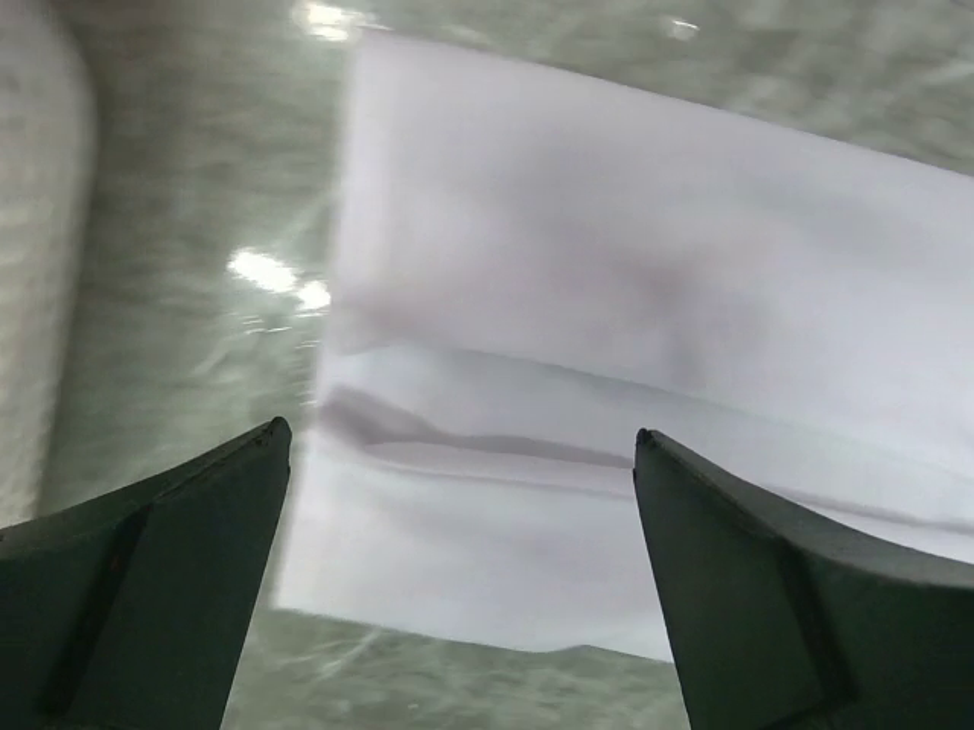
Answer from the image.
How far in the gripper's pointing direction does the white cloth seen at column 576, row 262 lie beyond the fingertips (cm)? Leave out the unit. 9
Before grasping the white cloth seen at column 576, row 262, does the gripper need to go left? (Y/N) N.
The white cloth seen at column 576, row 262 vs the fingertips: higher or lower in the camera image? Higher.
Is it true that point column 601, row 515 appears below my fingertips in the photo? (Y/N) Y.
